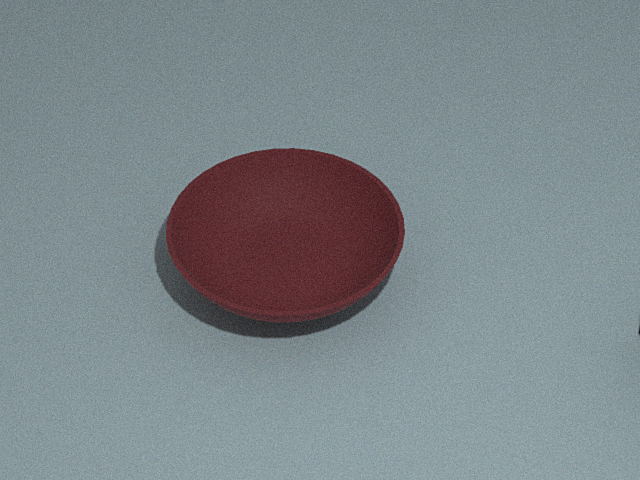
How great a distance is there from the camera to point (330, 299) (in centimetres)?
89.8

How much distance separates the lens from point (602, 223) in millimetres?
947

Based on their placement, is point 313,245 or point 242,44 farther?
point 242,44

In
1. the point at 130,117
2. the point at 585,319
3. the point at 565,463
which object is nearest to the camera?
the point at 565,463

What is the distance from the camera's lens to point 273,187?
94.5 centimetres

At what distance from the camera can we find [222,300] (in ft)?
2.824

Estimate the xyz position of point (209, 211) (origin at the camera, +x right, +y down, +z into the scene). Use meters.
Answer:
(-0.061, -0.016, 0.930)

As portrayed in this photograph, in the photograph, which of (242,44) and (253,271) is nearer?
(253,271)

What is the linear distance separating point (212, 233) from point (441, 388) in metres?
0.159

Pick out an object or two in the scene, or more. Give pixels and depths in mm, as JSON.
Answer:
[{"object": "bowl", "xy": [285, 234], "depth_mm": 935}]

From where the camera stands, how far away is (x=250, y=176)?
942 mm

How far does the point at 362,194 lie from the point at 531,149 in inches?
4.76

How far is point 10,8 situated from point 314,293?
325mm

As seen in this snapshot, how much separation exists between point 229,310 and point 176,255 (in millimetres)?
44

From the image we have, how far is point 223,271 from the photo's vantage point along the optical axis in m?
0.915

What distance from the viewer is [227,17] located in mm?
1082

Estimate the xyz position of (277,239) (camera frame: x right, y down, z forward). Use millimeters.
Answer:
(-24, 0, 933)

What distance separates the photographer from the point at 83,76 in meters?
1.040
